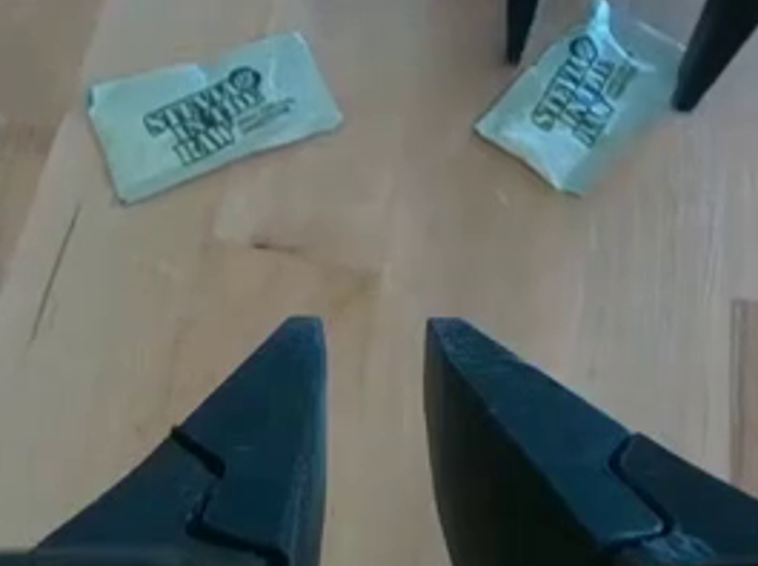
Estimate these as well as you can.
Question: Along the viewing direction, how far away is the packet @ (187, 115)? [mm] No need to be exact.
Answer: 245 millimetres

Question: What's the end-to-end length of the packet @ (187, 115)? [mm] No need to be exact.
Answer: 61 millimetres

